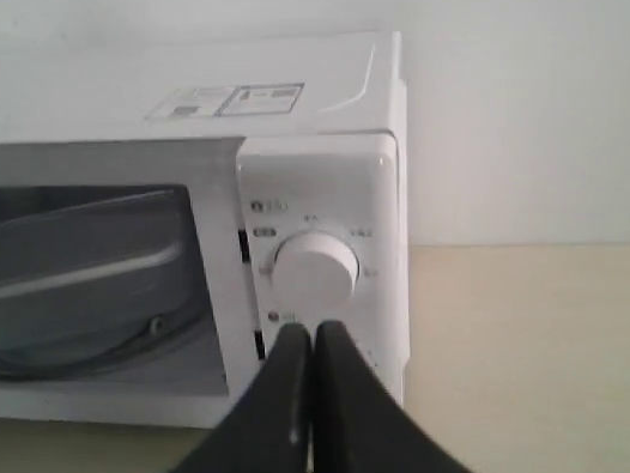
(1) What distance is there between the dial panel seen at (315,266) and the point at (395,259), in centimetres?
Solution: ~4.5 cm
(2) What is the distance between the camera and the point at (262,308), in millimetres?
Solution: ~340 mm
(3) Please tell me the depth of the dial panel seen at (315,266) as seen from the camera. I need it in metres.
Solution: ~0.302 m
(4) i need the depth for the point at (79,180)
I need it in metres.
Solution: ~0.344 m
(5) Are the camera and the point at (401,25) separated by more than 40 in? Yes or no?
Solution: no
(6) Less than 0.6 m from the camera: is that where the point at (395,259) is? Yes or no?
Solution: yes
